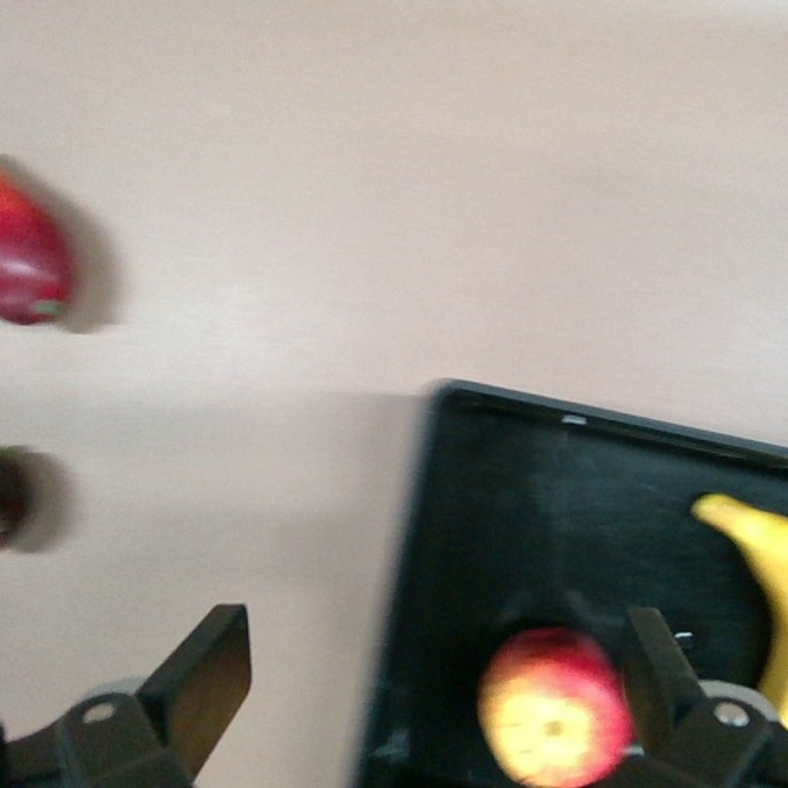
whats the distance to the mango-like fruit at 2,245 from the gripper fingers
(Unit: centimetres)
32.1 centimetres

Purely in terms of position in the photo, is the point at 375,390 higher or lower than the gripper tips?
higher

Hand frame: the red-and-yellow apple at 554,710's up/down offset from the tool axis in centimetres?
down by 9.6 centimetres

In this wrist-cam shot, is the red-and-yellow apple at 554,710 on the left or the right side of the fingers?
right

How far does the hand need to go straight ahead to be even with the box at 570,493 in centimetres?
20.1 centimetres

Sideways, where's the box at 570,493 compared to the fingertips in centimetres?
right by 6.4 centimetres

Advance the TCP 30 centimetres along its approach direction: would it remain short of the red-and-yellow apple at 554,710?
no

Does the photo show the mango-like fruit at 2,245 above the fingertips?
yes

